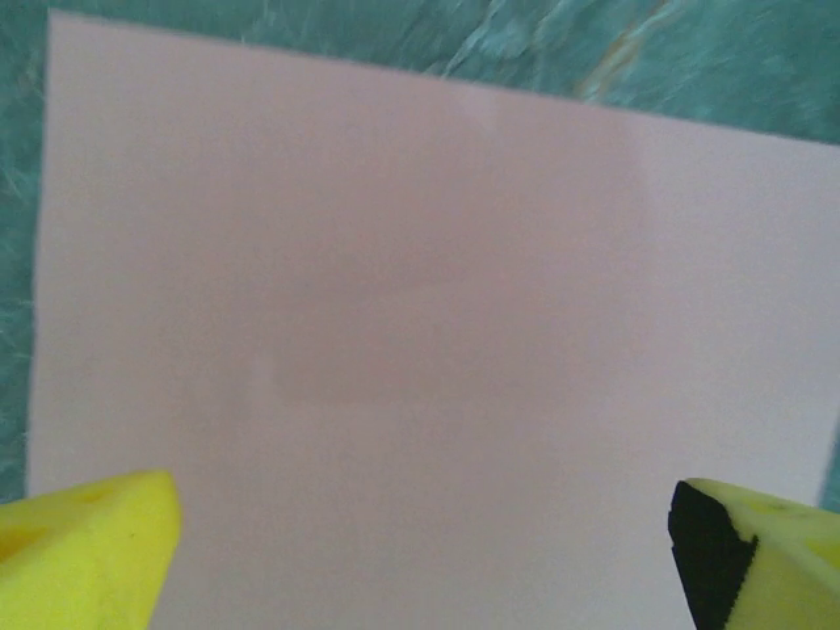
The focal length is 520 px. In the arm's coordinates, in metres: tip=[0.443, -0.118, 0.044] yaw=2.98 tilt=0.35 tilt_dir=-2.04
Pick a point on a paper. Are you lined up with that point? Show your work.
Paper: at (427, 331)
Going straight down, the gripper lands at: (407, 444)
Error right in the image ≈ 0.006 m
Error up in the image ≈ 0.027 m
Image right, in the arm's axes = (cos(yaw), sin(yaw)) = (cos(2.98), sin(2.98)) = (-0.987, 0.161)
Image up, in the arm's axes = (-sin(yaw), cos(yaw)) = (-0.161, -0.987)
Move = error right × image right + error up × image up = 0.006 × (-0.987, 0.161) + 0.027 × (-0.161, -0.987) = (-0.010, -0.026) m
New position = tip + move = (0.443, -0.118) + (-0.010, -0.026) = (0.433, -0.144) m
Length of the move = √((-0.010)² + (-0.026)²) = 0.028 m
Lined up (within 0.02 m)? 0.028 ≥ 0.02, so no
